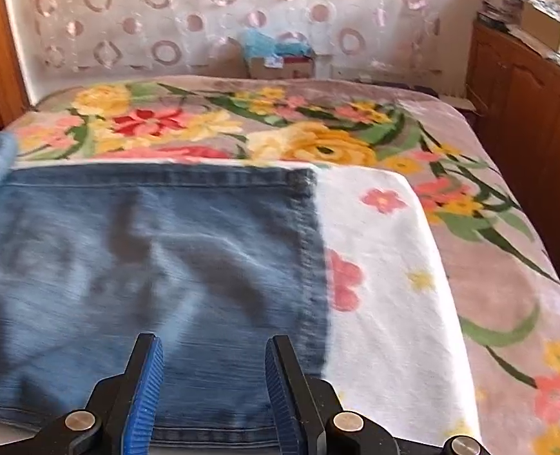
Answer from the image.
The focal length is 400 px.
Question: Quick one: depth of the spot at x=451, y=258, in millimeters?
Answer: 661

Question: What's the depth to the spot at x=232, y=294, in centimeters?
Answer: 22.9

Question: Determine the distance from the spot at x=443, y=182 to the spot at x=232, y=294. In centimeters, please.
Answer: 76.9

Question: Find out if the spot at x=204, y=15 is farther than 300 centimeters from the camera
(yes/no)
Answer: No.

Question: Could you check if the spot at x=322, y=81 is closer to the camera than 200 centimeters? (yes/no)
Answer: Yes.

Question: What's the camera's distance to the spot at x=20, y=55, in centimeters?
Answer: 175.8

